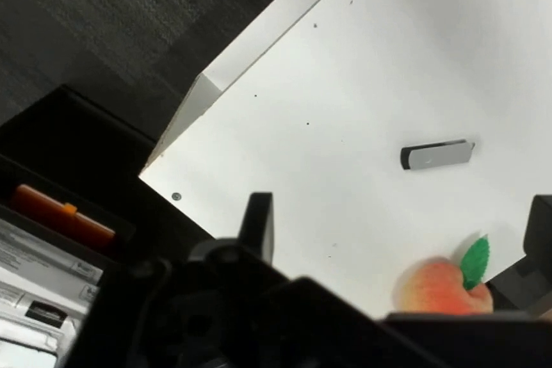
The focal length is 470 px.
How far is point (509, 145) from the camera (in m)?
0.378
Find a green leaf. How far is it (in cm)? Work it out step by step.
Position in the image: (477, 258)
Opposite edges: (465, 289), (482, 237)
Apparent size = √((482 − 465)² + (289 − 237)²) = 55 px
Actual size ≈ 4.7 cm
Depth = focal length × actual size ÷ apparent size = 470 × 4.7 ÷ 55 = 40.2 cm
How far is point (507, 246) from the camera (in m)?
0.425
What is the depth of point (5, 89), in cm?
111.9
